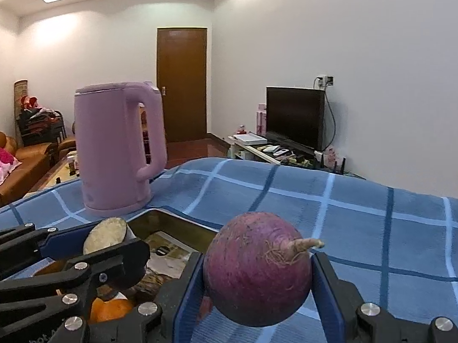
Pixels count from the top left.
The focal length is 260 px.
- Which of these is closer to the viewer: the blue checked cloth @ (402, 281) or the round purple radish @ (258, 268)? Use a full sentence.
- In the depth comparison of the blue checked cloth @ (402, 281) and the round purple radish @ (258, 268), the closer one is the round purple radish.
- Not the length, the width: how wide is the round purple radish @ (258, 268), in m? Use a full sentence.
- The breadth of the round purple radish @ (258, 268) is about 0.045 m.
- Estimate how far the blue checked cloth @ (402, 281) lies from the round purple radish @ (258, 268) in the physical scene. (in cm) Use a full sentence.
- Taking depth into account, the round purple radish @ (258, 268) and the blue checked cloth @ (402, 281) are 26.3 cm apart.
